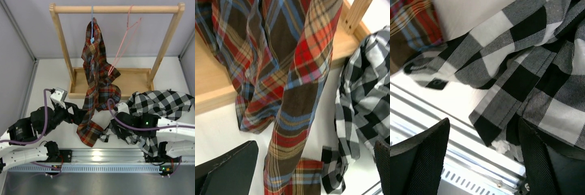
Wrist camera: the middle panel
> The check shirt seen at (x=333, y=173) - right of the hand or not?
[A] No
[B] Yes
B
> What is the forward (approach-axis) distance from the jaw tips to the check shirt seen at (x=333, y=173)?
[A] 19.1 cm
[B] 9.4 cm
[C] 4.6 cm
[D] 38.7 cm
B
